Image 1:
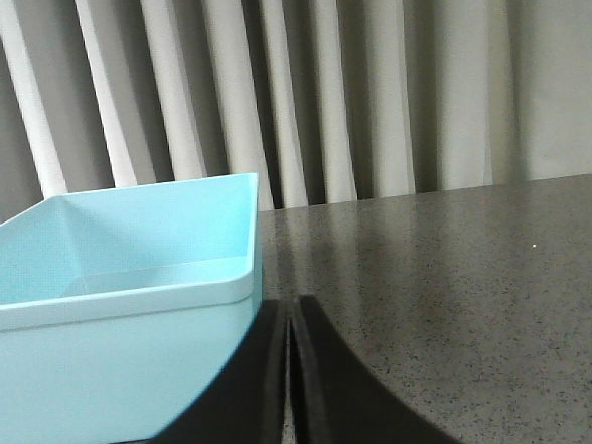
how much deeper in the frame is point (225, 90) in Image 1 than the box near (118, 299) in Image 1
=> about 18.2 inches
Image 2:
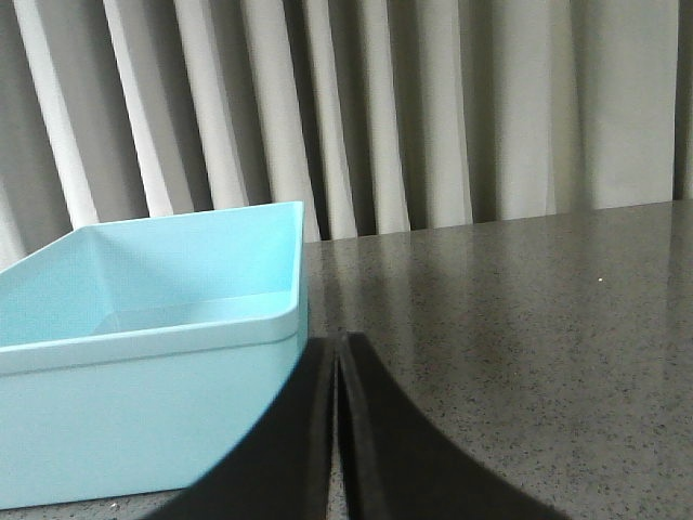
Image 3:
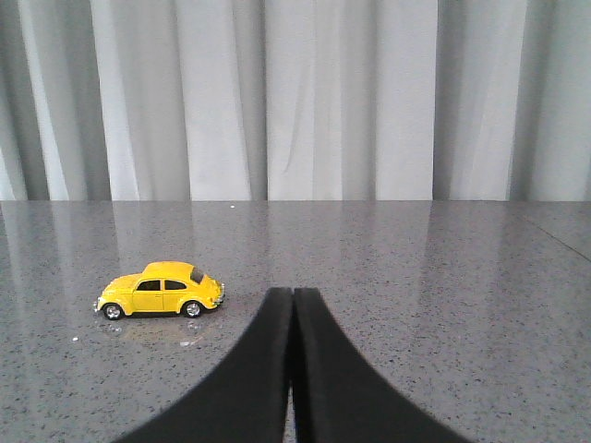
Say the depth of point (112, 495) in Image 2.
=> about 11.8 inches
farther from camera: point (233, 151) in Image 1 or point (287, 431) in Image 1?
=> point (233, 151) in Image 1
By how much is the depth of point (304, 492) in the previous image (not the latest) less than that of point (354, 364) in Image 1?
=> 0.9 inches
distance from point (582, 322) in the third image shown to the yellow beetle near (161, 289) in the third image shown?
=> about 14.4 inches
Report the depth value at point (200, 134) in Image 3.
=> about 29.1 inches
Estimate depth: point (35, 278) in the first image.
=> about 19.9 inches
